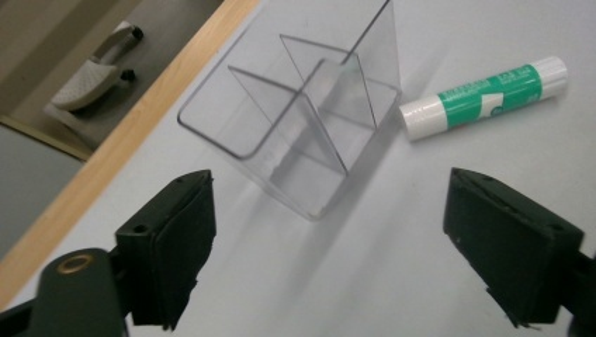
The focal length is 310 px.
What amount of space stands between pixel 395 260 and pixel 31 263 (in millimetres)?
389

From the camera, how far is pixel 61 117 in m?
1.660

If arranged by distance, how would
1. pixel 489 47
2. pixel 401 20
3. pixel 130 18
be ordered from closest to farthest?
pixel 489 47
pixel 401 20
pixel 130 18

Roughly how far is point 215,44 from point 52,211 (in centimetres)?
28.9

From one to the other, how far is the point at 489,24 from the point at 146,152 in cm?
33.6

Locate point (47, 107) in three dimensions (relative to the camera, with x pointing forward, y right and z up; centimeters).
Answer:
(163.9, -136.4, 33.3)

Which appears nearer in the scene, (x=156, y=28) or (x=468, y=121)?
(x=468, y=121)

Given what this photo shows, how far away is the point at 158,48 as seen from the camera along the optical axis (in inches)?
64.28

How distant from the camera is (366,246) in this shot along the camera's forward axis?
20.0 centimetres

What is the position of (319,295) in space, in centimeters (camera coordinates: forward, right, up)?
(19.7, 1.4, -8.2)

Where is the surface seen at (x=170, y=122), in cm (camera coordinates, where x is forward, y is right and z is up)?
(32.7, -13.7, 4.9)

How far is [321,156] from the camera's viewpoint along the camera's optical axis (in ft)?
0.622

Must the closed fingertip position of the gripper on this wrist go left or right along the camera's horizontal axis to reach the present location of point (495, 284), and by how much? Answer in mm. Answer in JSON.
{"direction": "right", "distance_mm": 40}

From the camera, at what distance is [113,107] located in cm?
153.2

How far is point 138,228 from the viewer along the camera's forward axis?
6.6cm

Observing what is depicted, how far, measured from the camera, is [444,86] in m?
0.231

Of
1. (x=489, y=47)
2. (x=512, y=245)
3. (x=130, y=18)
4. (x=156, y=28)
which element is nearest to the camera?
(x=512, y=245)

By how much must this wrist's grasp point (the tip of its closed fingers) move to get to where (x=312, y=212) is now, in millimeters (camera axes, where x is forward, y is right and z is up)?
(110, 1, -25)

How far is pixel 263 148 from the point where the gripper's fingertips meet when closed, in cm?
3.8

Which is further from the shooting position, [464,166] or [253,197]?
[253,197]

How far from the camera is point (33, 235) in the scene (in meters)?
0.360

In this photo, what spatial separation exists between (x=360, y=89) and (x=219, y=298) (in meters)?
0.175

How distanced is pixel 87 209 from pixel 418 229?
0.349 metres

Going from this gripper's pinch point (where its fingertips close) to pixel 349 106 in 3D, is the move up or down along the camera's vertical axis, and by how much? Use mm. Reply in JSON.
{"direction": "up", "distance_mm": 45}

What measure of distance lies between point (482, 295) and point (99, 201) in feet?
1.126

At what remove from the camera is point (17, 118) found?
1063mm
